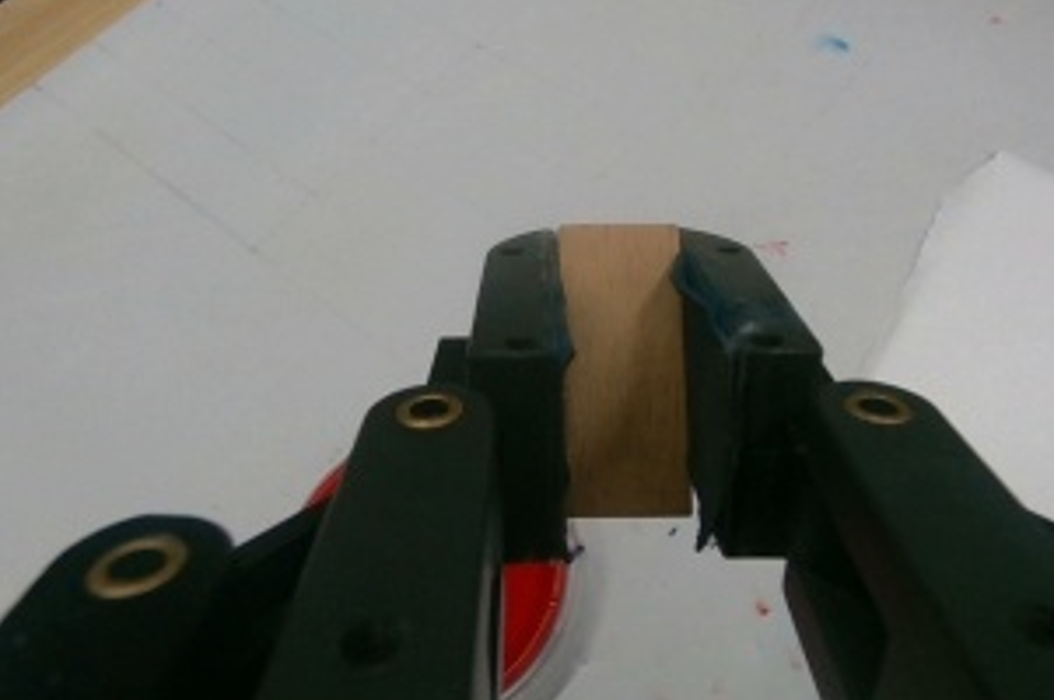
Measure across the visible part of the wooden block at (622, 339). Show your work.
Physical size ≈ 3.8 cm
Edge pixels: (619, 224), (629, 514)
Size in pixels = √((629 - 619)² + (514 - 224)²) = 290 px
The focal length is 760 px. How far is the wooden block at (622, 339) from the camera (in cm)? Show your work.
Distance from the camera = focal length · physical size / size in pixels = 760 · 3.8 / 290 = 10.0 cm
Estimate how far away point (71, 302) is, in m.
0.269
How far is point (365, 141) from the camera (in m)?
0.289
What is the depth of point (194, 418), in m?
0.242
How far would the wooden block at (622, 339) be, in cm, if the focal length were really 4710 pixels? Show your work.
Distance from the camera = focal length · physical size / size in pixels = 4710 · 3.8 / 290 = 61.7 cm
